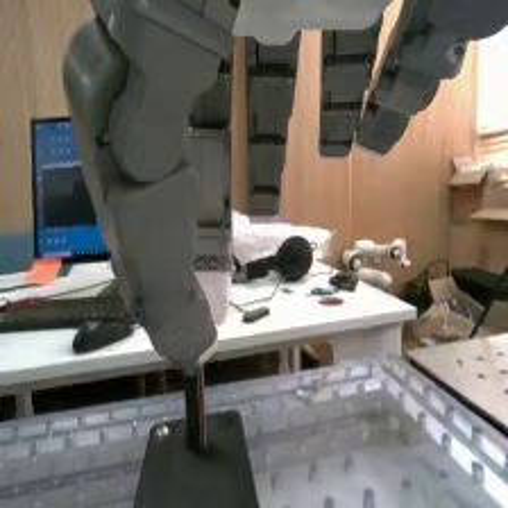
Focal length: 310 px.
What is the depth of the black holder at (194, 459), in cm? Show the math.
Physical span ≈ 7.0 cm
Edges: (144, 459), (248, 459)
Span in pixels = 248 − 144 = 104 px
Depth = focal length × physical span ÷ span in pixels = 310 × 7.0 ÷ 104 = 20.9 cm
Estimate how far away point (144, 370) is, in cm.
57.9
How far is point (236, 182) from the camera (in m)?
2.558
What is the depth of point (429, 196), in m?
2.848
